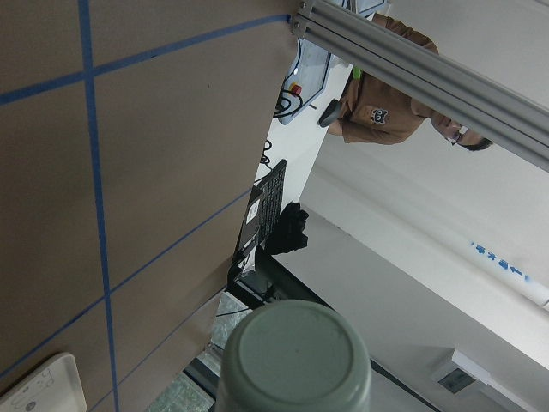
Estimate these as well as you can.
the point at (169, 365) minus the point at (127, 391) depth ... 0.17 m
sensor-to-point at (32, 79) distance ... 0.33 m
the point at (78, 151) distance from lens ... 0.42 m
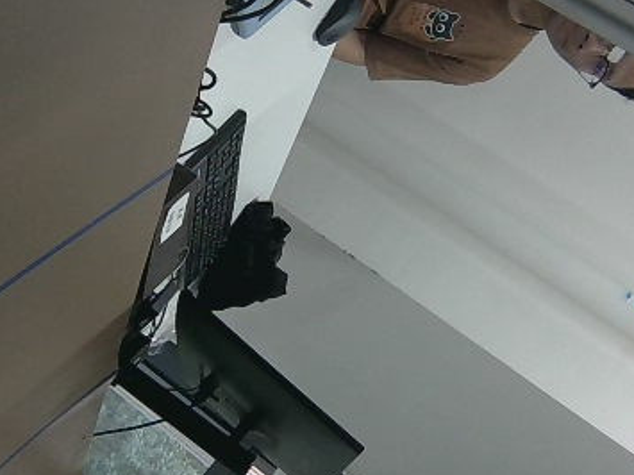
sensor-to-point at (141, 261) distance ... 0.99 m
the point at (113, 231) distance from lens ... 0.85 m
